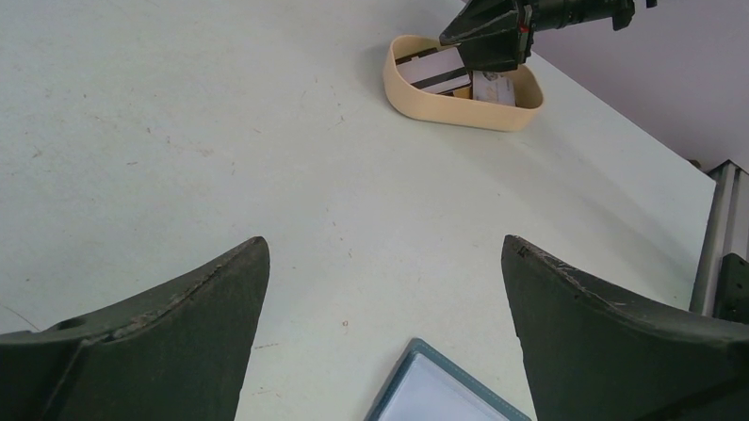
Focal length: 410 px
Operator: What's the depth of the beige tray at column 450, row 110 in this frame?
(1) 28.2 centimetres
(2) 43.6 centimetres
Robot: 2
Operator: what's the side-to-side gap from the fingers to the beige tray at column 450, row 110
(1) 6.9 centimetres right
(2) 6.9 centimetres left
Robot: 1
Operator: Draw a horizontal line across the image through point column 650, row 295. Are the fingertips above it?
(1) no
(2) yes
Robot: 2
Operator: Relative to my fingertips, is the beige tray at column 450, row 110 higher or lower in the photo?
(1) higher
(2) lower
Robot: 1
